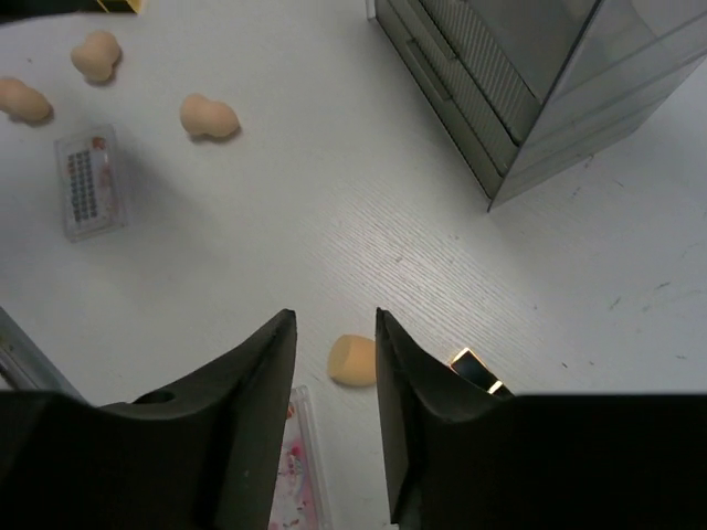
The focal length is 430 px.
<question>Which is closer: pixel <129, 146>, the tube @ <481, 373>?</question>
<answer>The tube @ <481, 373>.</answer>
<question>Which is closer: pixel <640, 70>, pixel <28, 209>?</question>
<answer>Pixel <640, 70>.</answer>
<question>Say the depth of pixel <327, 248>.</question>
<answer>Approximately 406 millimeters.</answer>
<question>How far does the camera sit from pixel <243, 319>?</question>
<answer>Approximately 399 millimeters.</answer>
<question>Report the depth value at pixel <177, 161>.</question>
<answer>Approximately 446 millimeters.</answer>
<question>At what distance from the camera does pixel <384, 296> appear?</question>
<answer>Approximately 390 millimeters.</answer>
